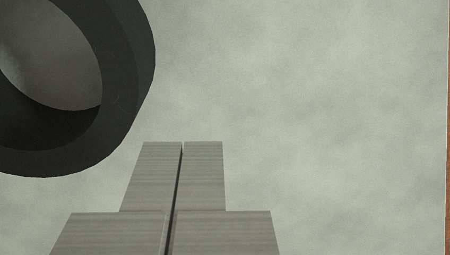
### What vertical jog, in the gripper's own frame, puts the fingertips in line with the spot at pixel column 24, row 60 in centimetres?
Up by 1.1 centimeters

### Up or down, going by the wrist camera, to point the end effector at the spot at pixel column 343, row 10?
Up

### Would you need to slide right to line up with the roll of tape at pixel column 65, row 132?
No

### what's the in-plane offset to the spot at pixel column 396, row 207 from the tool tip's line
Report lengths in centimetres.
Right by 15.0 centimeters; down by 10.8 centimeters

